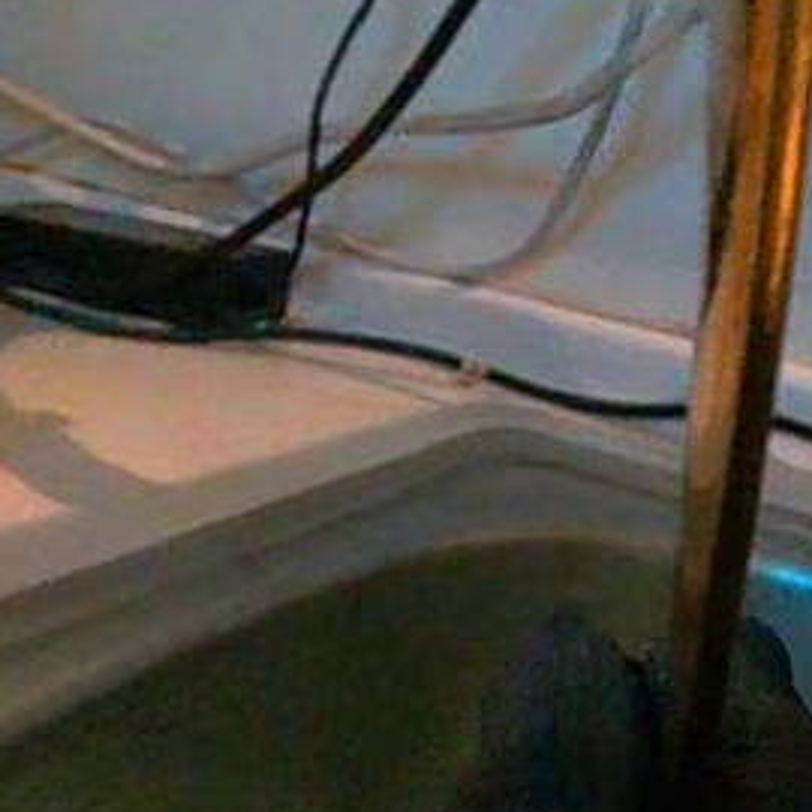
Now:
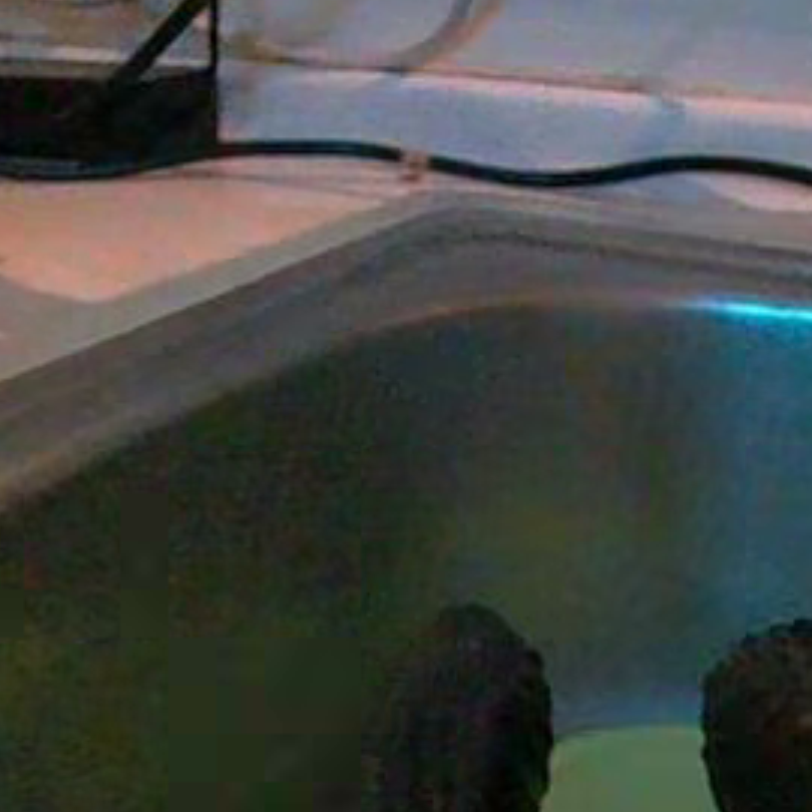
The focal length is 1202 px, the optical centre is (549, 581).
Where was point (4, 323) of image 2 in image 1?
[80, 497]
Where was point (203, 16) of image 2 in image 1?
[296, 211]
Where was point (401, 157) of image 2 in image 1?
[460, 365]
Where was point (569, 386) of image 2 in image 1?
[600, 621]
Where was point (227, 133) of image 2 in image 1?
[294, 314]
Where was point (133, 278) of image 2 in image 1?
[200, 462]
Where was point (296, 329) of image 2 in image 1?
[353, 542]
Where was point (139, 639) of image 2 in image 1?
out of view
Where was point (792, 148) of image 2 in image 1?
out of view
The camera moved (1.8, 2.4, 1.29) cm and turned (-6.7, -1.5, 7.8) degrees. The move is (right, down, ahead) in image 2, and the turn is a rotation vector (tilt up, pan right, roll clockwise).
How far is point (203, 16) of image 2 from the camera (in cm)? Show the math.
Same point in image 1: (296, 211)
Lens distortion: small
With the camera's turn undone = (296, 211) rotated by (6.7, 1.5, -7.8) degrees = (259, 92)
Shift in y = 92 - 16 = 76 px
Pixels from centre = 92 - 581 = -489 px
Depth = (focal length * move down - pixels from centre * move ahead) / shift = (1202 * 2.4 - (-489) * 1.29) / 76 = (2884.8 - (-630.81)) / 76 = 3515.61 / 76 = 46.3 cm
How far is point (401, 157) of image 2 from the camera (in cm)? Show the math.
Same point in image 1: (460, 365)
Lens distortion: small
With the camera's turn undone = (460, 365) rotated by (6.7, 1.5, -7.8) degrees = (451, 230)
Shift in y = 230 - 157 = 73 px
Pixels from centre = 230 - 581 = -351 px
Depth = (focal length * move down - pixels from centre * move ahead) / shift = (1202 * 2.4 - (-351) * 1.29) / 73 = (2884.8 - (-452.79)) / 73 = 3337.59 / 73 = 45.7 cm
